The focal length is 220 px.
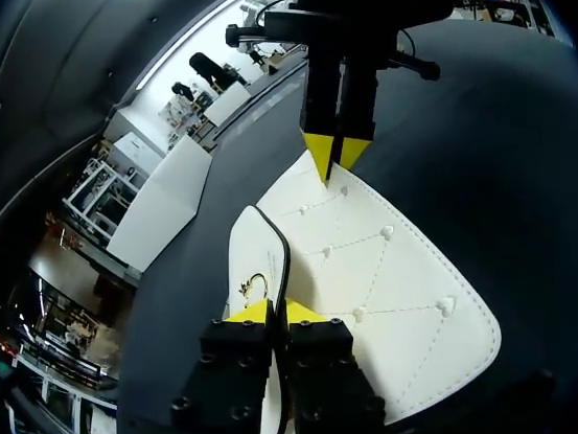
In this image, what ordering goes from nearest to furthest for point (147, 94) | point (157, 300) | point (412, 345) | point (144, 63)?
point (412, 345), point (157, 300), point (144, 63), point (147, 94)

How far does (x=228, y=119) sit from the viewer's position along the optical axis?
133.8cm

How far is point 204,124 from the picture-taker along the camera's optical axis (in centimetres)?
492.8

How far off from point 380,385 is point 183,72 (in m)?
6.00

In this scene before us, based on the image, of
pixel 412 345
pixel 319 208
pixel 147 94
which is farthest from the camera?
pixel 147 94

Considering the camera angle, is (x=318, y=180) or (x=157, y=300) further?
(x=157, y=300)

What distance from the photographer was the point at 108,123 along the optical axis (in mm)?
3802

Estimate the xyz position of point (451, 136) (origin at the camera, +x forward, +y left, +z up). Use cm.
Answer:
(17.7, -17.3, 8.6)

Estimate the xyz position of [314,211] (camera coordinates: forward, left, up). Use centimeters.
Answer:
(16.0, -1.8, 0.4)

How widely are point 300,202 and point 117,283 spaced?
12.614 feet

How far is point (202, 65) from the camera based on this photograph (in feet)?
11.36

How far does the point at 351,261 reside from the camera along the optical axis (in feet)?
0.39

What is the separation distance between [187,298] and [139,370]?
20.6 centimetres

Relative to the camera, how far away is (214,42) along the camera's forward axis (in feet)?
12.41

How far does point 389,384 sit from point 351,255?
0.238 feet

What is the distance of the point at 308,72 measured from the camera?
0.12 metres

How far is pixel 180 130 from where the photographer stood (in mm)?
4989

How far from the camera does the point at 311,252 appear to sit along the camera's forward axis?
144mm

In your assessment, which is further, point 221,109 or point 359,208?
point 221,109

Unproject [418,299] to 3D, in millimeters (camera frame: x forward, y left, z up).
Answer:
(80, -57, -35)

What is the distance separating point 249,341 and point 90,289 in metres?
4.43

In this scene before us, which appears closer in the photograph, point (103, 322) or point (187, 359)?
point (187, 359)

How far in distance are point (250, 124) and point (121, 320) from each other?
158.73 inches
